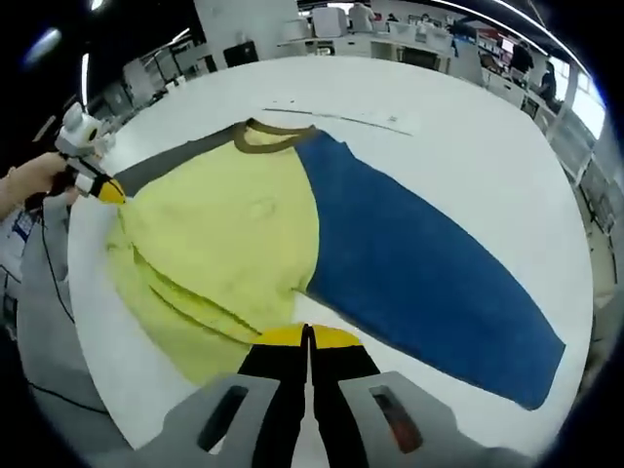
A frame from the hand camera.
I need the actual distance from pixel 230,207 to the blue sleeve at 419,263, not the on-screen one. (Unit: cm) Answer in a sentence. -> The distance of pixel 230,207 from the blue sleeve at 419,263 is about 19.3 centimeters.
Please report how much more distance separates the camera from the thin pale strip at 341,116 than from the blue sleeve at 419,263. (Unit: cm) Answer in a sentence. -> Subtracting the depth of the blue sleeve at 419,263 from that of the thin pale strip at 341,116 gives 14.2 centimeters.
The thin pale strip at 341,116 and pixel 287,234: distance (cm)? Answer in a sentence. -> The straight-line distance between the thin pale strip at 341,116 and pixel 287,234 is 23.0 centimeters.
I'm wondering how far pixel 198,264 is from pixel 167,306. (Unit: cm) Tell me briefly. -> The estimated distance from pixel 198,264 to pixel 167,306 is 5.6 centimeters.
